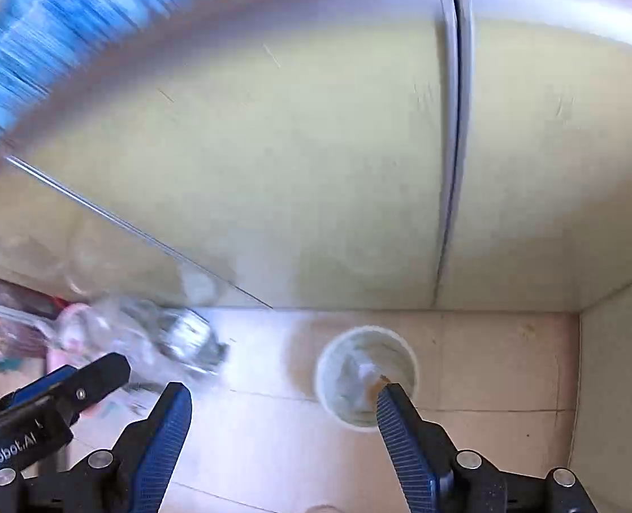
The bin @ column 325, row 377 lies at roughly 57.4 centimeters from the camera.
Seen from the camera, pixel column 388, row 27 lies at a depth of 10.9 centimeters.
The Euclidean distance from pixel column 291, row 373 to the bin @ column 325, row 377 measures 16.1 centimeters.
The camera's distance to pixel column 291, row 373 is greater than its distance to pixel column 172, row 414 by 63.0 centimeters.
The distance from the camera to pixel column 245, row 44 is 11.8 centimeters.
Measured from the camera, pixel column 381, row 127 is 16.7 centimeters away.
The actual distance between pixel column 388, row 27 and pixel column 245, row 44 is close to 5.5 centimeters.
